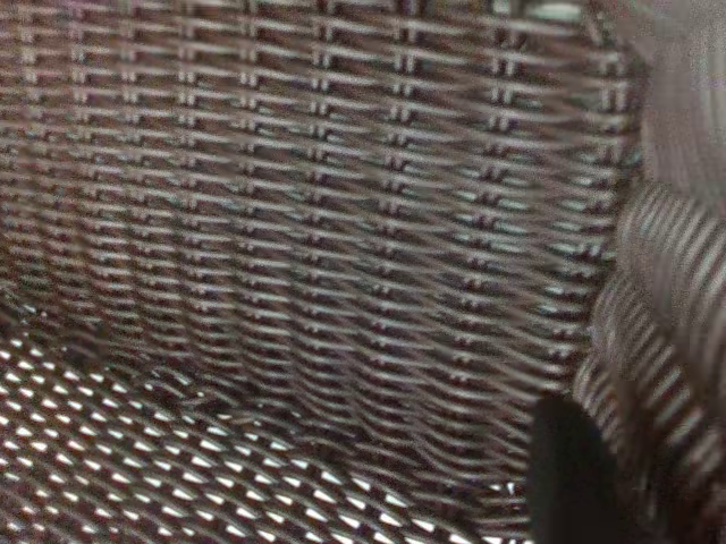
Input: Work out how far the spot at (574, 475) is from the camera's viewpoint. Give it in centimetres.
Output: 9.8cm.
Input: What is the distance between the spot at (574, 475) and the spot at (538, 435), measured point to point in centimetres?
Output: 2.1cm.
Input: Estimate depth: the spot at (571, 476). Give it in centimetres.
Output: 9.8cm.
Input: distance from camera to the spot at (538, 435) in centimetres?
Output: 11.9cm.
